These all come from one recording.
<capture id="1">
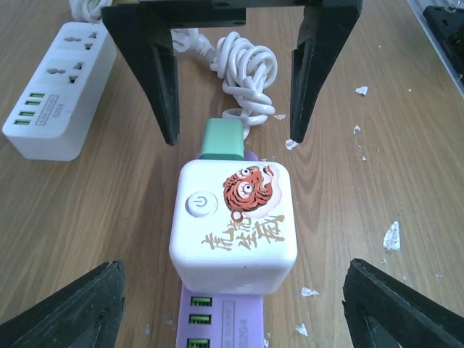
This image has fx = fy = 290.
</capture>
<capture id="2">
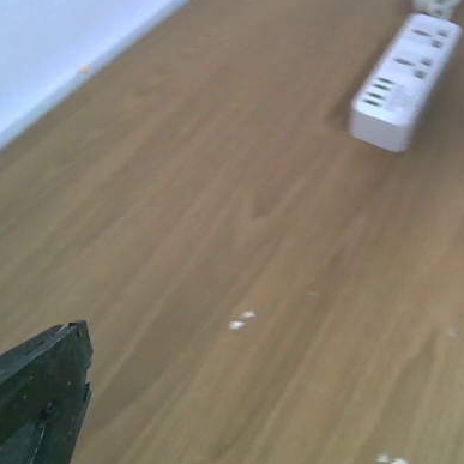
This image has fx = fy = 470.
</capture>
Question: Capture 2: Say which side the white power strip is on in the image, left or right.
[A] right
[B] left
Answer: A

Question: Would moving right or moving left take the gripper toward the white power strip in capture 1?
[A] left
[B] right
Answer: A

